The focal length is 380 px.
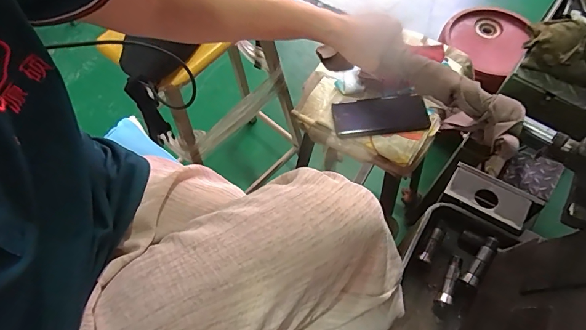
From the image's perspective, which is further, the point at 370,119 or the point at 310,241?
the point at 370,119

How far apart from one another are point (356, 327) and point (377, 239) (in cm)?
10.9

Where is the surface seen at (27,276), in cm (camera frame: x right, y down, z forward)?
(-18.6, 7.8, 26.4)

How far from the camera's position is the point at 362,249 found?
0.344 metres

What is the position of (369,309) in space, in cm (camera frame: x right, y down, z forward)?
(7.8, 14.9, 38.9)

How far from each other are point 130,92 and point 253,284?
1.589ft

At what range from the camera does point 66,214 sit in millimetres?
298

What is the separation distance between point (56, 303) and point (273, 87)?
0.770 metres

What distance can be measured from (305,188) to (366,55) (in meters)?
0.190

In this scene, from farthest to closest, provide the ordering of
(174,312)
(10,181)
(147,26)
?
(147,26), (174,312), (10,181)

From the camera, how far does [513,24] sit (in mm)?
1200

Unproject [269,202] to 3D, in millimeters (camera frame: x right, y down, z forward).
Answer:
(-22, 35, 356)

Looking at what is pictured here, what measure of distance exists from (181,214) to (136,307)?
0.348ft

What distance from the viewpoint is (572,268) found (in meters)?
0.360

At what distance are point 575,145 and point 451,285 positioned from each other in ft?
0.800

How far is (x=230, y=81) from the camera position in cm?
153.8

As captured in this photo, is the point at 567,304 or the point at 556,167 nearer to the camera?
the point at 567,304

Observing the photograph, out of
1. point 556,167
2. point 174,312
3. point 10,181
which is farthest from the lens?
point 556,167

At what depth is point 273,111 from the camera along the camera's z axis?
4.674 ft

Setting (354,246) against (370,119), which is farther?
(370,119)

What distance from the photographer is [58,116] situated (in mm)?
291

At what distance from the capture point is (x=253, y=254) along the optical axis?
1.064ft

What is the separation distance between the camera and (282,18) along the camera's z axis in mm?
401
